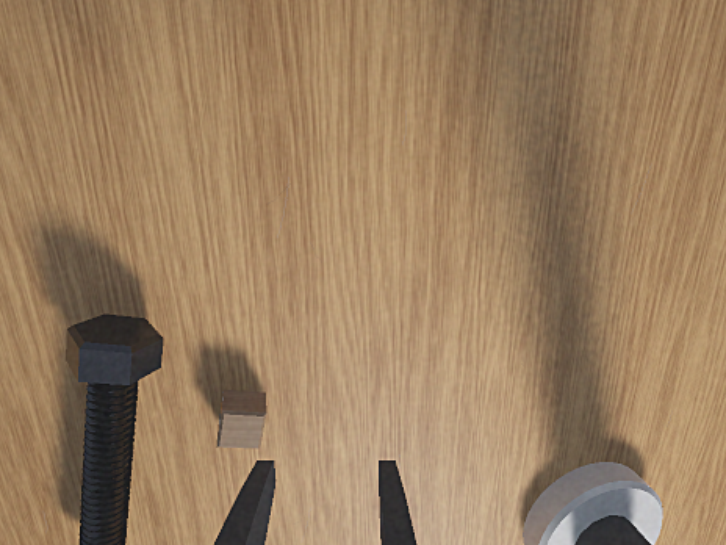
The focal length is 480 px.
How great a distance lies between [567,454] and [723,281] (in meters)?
0.136

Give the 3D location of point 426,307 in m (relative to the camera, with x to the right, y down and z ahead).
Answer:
(0.032, 0.018, 0.241)

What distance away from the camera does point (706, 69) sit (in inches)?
9.16

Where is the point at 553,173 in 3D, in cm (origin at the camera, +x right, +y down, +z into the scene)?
(9.1, -4.7, 23.3)

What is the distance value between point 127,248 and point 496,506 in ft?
0.843

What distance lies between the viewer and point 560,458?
0.962 feet

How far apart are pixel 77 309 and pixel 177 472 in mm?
96

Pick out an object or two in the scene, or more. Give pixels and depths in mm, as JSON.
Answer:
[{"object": "cube", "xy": [241, 418], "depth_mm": 216}, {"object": "bolt", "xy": [108, 429], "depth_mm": 200}]

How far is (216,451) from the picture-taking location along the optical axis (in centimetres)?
24.1

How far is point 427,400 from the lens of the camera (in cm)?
25.8

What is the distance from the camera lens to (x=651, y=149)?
240mm

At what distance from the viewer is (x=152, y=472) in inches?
9.32

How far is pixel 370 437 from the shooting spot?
0.847 ft

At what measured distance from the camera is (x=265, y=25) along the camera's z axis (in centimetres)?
18.8
